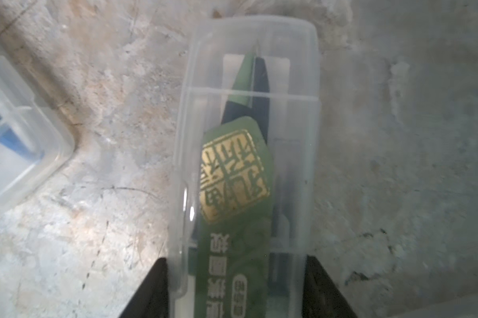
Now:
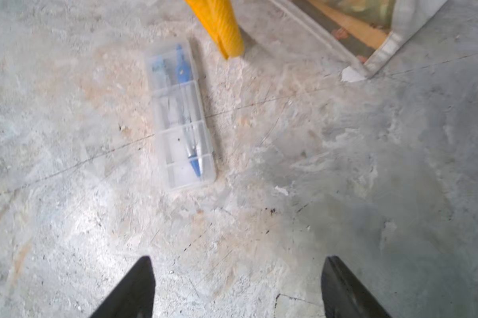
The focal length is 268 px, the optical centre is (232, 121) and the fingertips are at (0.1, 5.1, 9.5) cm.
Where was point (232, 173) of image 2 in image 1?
[104, 118]
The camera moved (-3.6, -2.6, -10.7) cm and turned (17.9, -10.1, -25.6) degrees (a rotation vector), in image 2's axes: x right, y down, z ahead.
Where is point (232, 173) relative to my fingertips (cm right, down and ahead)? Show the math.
In image 1: (104, 118)
Lens distortion: small
With the camera's turn undone = (104, 118) rotated by (-17.9, 10.1, 25.6) degrees = (150, 155)
Shift in x = 150 - 232 = -82 px
Pixels from centre = 150 - 232 = -82 px
Depth = (focal length * move right - pixels from centre * move ahead) / shift = (268 * (-3.6) - (-82) * (-10.7)) / (-82) = (-964.8 - 877.4) / (-82) = -1842.2 / (-82) = 22.5 cm
Right of the camera ≈ 0.1 cm
Down from the camera ≈ 4.1 cm
From the fingertips = (right, down, depth) - fingertips = (0.1, 4.1, 22.5) - (0.1, 5.1, 9.5) = (0.0, -1.0, 13.0) cm
Between the fingers? no
